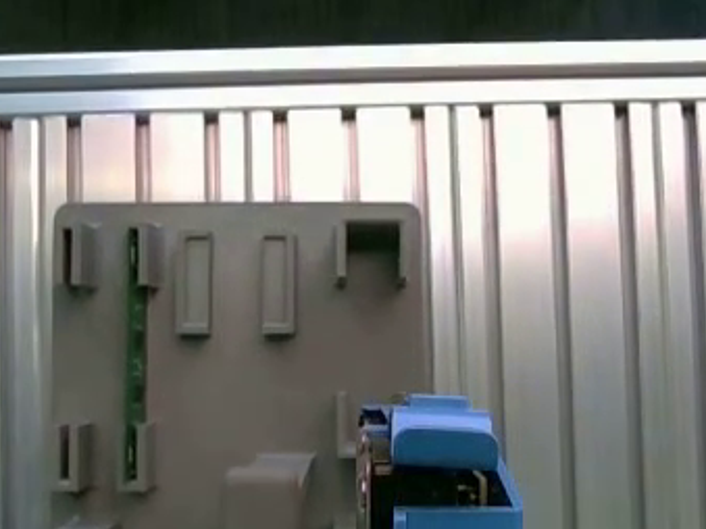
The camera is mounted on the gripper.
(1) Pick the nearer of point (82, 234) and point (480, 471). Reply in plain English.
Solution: Between point (480, 471) and point (82, 234), the nearer to the camera turns out to be point (480, 471).
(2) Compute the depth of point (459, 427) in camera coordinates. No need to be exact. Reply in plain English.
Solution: Point (459, 427) appears at a camera distance of 13 cm.
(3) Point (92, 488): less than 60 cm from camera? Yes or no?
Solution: yes
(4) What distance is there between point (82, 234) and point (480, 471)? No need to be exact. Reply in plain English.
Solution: Measured in 3D, the distance from point (82, 234) to point (480, 471) is 36 cm.
